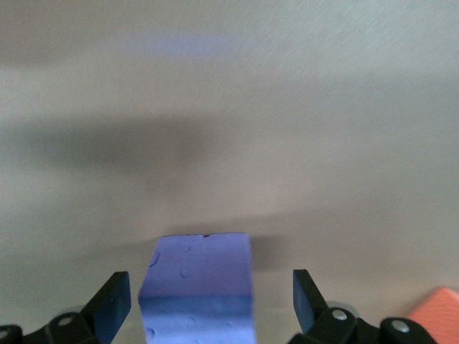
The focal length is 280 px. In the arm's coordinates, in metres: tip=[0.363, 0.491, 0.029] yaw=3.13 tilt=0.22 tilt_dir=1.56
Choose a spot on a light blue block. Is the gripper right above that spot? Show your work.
Light blue block: pixel (195, 295)
Where the gripper would land: (212, 274)
Gap right in the image ≈ -0.007 m
Gap up in the image ≈ 0.010 m (as if seen from straight overhead; perspective puts the point's pixel below the landing spot)
Image right, in the arm's axes = (cos(yaw), sin(yaw)) = (cos(3.13), sin(3.13)) = (-1.000, 0.012)
Image up, in the arm's axes = (-sin(yaw), cos(yaw)) = (-0.012, -1.000)
Move = gap right · image right + gap up · image up = -0.007 · (-1.000, 0.012) + 0.010 · (-0.012, -1.000) = (0.007, -0.010) m
Target = tip + move = (0.363, 0.491) + (0.007, -0.010) = (0.370, 0.481) m
Length of the move = √(0.007² + (-0.010)²) = 0.012 m
Lined up (within 0.02 m)? 0.012 < 0.02, so yes
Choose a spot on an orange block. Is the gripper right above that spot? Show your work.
Orange block: pixel (437, 314)
Where the gripper would land: (212, 274)
Gap right in the image ≈ 0.165 m
Gap up in the image ≈ -0.058 m
Image right, in the arm's axes = (cos(yaw), sin(yaw)) = (cos(3.13), sin(3.13)) = (-1.000, 0.012)
Image up, in the arm's axes = (-sin(yaw), cos(yaw)) = (-0.012, -1.000)
Move = gap right · image right + gap up · image up = 0.165 · (-1.000, 0.012) + (-0.058) · (-0.012, -1.000) = (-0.164, 0.060) m
Target = tip + move = (0.363, 0.491) + (-0.164, 0.060) = (0.199, 0.551) m
Length of the move = √((-0.164)² + 0.060²) = 0.175 m
Lined up (within 0.02 m)? 0.175 ≥ 0.02, so no
